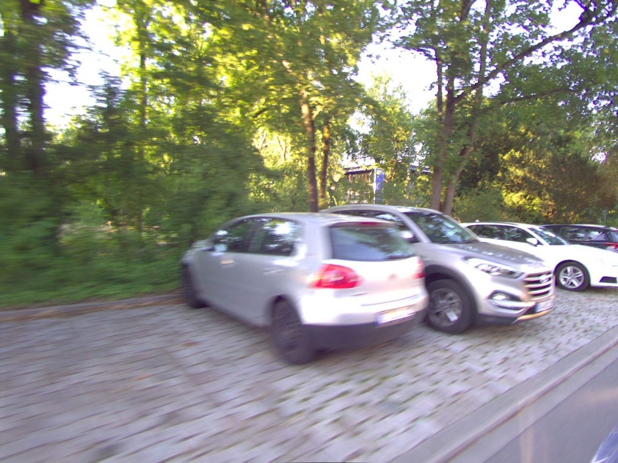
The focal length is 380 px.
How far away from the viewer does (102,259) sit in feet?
22.1

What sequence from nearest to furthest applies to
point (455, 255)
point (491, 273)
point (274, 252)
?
point (274, 252), point (491, 273), point (455, 255)

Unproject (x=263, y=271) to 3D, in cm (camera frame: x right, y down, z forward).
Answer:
(-49, 43, 423)

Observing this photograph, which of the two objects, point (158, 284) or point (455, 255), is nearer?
point (455, 255)

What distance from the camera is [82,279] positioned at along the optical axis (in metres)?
6.19

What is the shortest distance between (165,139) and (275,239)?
7.07 metres

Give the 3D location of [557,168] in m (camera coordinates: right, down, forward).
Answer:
(11.92, -2.93, 17.82)

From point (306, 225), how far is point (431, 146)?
1011 centimetres

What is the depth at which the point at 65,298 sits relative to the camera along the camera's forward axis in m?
5.59

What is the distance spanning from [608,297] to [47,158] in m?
12.3

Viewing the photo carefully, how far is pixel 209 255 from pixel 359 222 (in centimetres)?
233

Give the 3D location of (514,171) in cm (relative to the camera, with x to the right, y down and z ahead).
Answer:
(1025, -286, 1861)

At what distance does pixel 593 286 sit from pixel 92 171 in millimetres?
12107

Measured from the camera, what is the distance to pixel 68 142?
859 cm

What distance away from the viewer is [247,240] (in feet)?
15.5

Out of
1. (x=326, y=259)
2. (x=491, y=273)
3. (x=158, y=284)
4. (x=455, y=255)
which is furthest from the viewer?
(x=158, y=284)

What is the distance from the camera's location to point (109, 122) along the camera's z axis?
8.19 m

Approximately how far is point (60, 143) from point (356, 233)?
737 centimetres

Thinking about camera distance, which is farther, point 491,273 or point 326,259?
point 491,273

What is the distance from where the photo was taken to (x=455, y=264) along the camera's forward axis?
4.86 metres

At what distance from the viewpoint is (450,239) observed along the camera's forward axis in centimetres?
529

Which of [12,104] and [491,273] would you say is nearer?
[491,273]

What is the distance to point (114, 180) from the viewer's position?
1057cm
